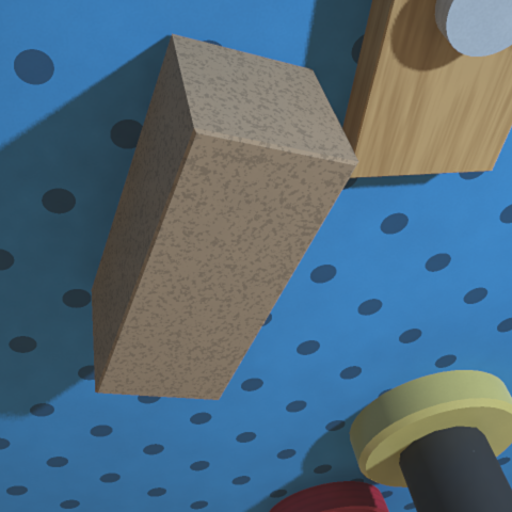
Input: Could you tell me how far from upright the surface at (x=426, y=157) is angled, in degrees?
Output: 90 degrees
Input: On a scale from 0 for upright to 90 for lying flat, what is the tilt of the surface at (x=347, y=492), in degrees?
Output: 4 degrees
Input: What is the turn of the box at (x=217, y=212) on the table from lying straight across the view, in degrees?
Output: 68 degrees
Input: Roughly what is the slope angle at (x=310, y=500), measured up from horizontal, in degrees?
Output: 86 degrees
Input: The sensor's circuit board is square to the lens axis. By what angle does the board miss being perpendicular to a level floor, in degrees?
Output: 43 degrees
